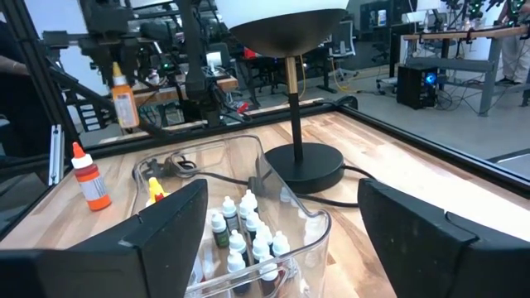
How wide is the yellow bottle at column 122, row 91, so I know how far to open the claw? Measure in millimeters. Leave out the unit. 33
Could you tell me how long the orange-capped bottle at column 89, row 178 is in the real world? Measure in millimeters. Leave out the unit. 119
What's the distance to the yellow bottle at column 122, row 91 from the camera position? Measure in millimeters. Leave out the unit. 463
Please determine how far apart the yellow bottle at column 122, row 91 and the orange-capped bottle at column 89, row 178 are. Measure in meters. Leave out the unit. 0.156
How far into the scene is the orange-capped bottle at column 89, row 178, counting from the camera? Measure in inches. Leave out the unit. 17.3
